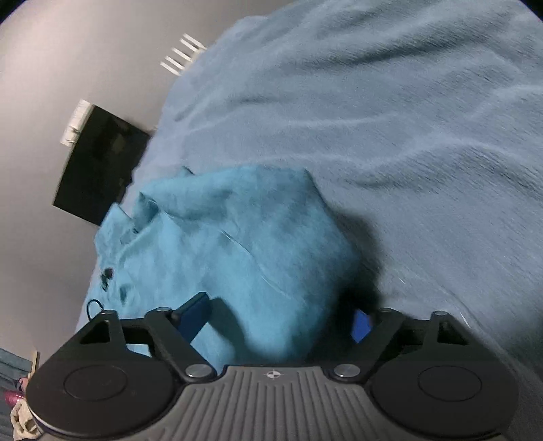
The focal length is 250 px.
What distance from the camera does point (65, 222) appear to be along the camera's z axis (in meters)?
1.54

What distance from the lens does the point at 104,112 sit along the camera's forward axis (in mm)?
1206

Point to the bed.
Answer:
[407, 136]

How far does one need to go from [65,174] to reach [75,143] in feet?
0.73

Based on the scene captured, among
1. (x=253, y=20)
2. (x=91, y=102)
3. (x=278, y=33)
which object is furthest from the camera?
(x=91, y=102)

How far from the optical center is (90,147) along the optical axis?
1.27 meters

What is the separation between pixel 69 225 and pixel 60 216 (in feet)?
0.35

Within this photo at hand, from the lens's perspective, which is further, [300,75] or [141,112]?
[141,112]

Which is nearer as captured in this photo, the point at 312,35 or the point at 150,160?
the point at 312,35

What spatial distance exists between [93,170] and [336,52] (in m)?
1.71

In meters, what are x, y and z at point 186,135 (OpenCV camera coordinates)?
(-0.197, -0.223, 0.522)

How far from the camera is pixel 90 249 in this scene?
68.87 inches

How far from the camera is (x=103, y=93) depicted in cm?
124.8

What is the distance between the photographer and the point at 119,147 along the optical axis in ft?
4.52

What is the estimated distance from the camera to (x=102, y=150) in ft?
4.35

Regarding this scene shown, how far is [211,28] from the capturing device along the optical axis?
1.30 meters

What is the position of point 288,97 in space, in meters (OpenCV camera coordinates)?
(0.018, -0.162, 0.271)

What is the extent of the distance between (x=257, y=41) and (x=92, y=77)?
1.58 m
